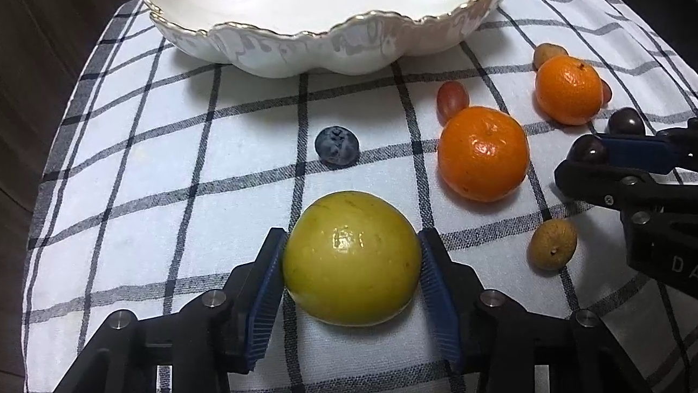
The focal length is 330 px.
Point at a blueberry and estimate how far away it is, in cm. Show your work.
Pixel: (336, 146)
Opposite edges: (315, 146), (358, 146)
Size in pixels = 358 - 315 = 43 px
Real size ~ 2.2 cm
Depth = focal length * real size / size in pixels = 330 * 2.2 / 43 = 16.9 cm
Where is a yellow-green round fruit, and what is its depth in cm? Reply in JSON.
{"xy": [351, 262], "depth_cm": 9.4}
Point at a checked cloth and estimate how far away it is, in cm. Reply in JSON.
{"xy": [177, 157], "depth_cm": 18.0}
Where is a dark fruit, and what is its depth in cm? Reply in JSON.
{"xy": [588, 150], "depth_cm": 13.7}
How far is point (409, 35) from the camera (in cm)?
15.1
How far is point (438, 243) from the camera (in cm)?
10.3
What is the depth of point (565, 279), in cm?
12.3
